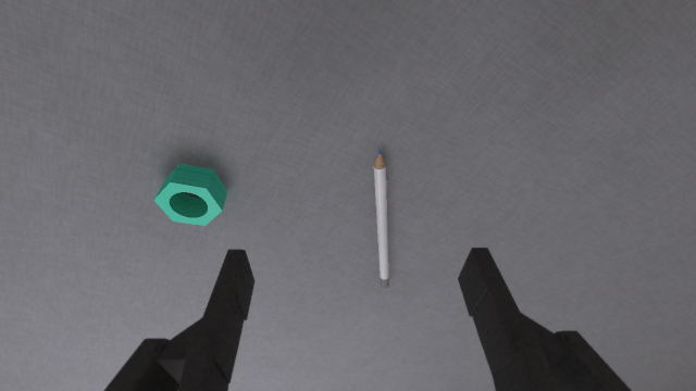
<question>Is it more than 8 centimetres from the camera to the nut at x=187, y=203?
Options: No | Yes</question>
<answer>Yes</answer>
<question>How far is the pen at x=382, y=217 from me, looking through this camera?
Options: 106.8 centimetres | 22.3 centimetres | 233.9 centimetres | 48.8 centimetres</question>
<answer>22.3 centimetres</answer>
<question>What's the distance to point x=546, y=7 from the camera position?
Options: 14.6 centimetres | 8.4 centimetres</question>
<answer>14.6 centimetres</answer>
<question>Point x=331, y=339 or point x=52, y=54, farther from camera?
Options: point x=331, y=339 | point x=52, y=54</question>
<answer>point x=331, y=339</answer>
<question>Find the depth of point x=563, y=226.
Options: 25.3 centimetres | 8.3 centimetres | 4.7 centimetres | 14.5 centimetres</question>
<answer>25.3 centimetres</answer>
